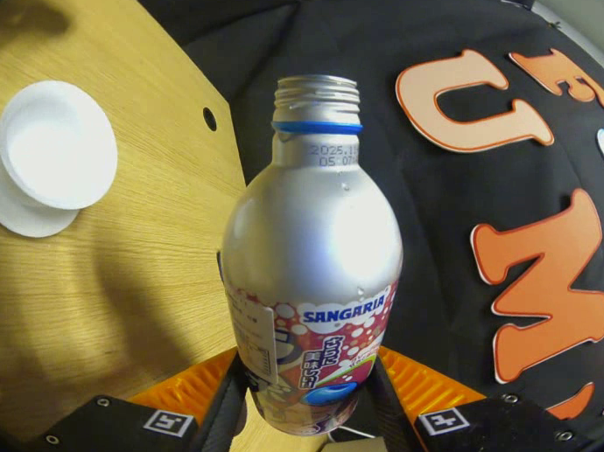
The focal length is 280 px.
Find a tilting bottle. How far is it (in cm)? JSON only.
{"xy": [312, 253], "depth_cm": 7.5}
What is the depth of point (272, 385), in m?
0.099
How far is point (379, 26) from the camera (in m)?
0.506
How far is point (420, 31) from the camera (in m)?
0.495
